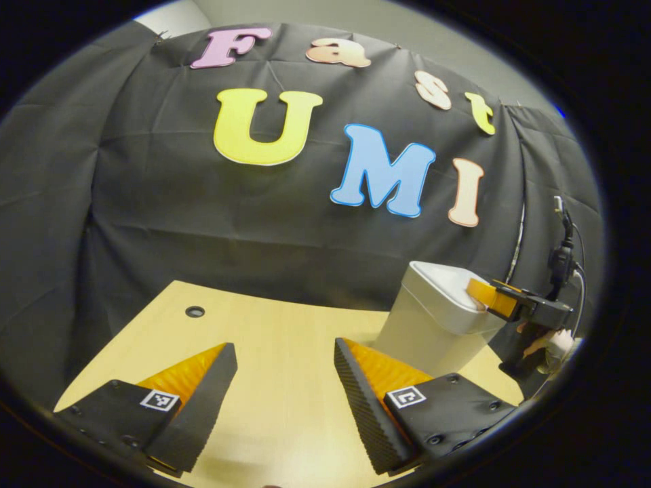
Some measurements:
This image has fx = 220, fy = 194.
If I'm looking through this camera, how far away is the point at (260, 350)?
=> 44.3 centimetres
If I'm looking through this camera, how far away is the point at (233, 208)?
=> 66.2 centimetres
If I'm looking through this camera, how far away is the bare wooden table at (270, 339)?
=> 49.3 centimetres
